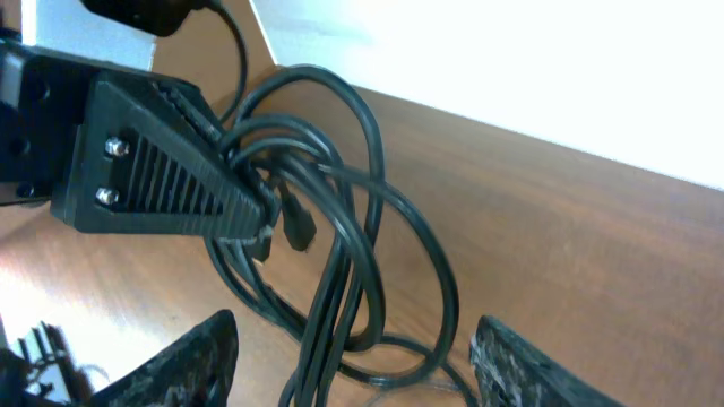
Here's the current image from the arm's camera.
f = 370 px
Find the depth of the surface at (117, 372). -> 19.3 inches
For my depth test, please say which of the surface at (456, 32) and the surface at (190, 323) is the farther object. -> the surface at (456, 32)
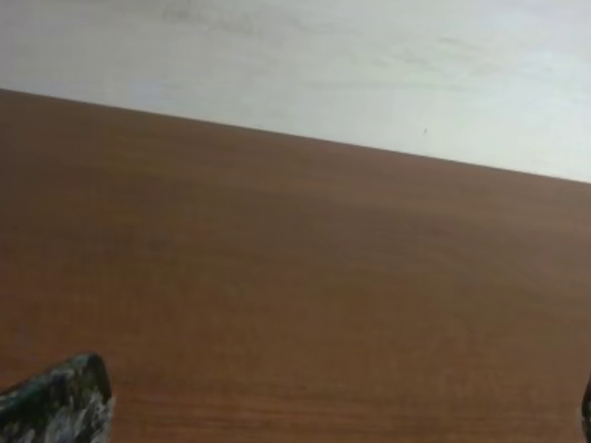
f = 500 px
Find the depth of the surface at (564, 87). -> 22.0 inches
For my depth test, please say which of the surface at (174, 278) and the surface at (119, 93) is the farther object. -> the surface at (119, 93)
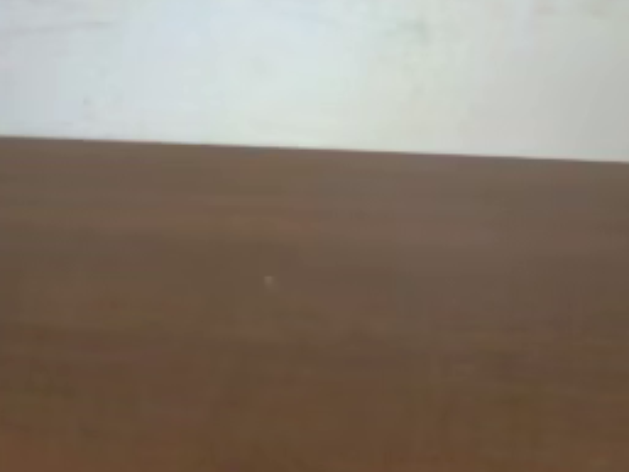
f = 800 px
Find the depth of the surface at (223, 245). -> 20.4 inches
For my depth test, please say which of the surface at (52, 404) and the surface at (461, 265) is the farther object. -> the surface at (461, 265)
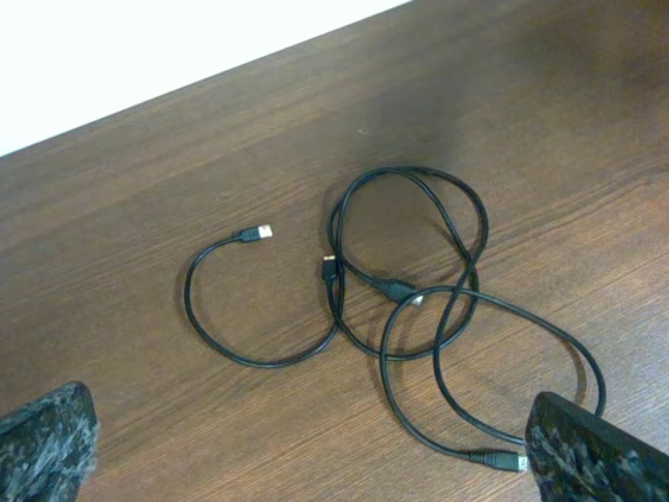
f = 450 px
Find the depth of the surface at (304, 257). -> 18.7 inches
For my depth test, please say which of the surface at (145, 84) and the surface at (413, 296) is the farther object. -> the surface at (145, 84)
